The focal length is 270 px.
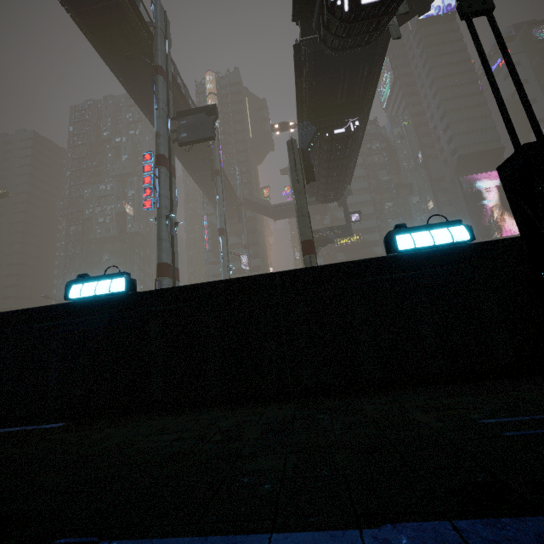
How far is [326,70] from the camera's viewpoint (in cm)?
1744

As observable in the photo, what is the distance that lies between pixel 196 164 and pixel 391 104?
62447 millimetres

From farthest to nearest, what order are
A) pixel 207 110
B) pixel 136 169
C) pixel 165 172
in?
1. pixel 136 169
2. pixel 207 110
3. pixel 165 172

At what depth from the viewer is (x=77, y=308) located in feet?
16.2

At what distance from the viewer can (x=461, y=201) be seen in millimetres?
57281

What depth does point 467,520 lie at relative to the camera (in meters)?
1.25

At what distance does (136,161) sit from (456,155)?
77.7 meters

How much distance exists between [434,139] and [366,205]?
25.1 metres

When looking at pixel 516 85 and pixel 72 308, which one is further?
pixel 72 308

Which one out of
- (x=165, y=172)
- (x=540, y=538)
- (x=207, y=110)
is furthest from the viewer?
(x=207, y=110)

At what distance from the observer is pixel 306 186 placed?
3150 cm

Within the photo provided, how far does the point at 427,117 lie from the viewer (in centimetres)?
6538

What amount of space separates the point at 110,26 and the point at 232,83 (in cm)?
5689

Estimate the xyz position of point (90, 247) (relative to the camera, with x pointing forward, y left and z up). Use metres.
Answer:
(70.06, 46.74, 6.24)

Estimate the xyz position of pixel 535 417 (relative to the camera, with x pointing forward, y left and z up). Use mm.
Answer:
(2330, -2254, -1249)

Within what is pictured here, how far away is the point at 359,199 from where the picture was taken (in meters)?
58.4

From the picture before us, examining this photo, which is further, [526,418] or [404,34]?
[404,34]

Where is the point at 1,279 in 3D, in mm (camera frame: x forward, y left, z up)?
(71750, 71414, -1906)

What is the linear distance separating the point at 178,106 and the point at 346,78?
74.9 ft

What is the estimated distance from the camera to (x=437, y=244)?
432 centimetres

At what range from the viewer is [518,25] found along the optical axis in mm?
73875

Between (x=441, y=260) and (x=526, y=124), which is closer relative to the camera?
(x=441, y=260)

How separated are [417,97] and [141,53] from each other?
2649 inches
